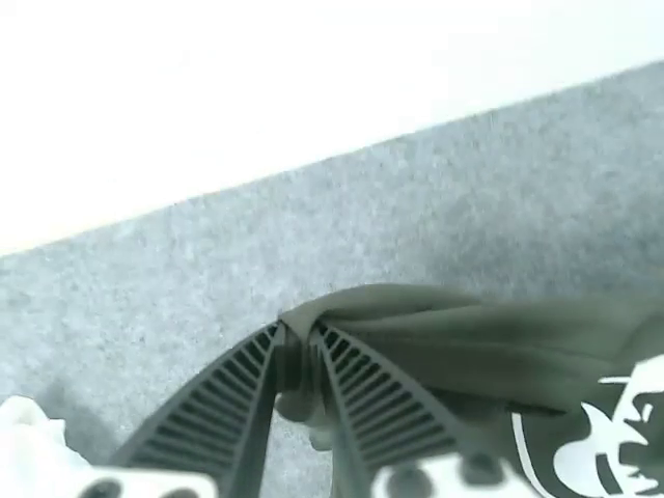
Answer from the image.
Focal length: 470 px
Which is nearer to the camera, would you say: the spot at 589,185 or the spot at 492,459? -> spot at 492,459
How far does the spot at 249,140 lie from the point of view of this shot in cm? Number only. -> 43.1
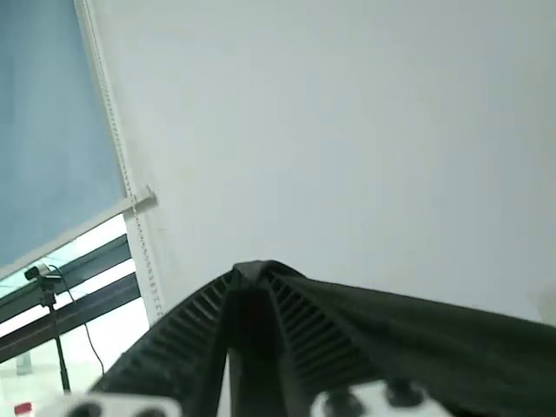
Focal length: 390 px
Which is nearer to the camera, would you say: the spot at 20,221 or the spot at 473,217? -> spot at 473,217
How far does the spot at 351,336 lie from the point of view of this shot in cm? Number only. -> 9.3
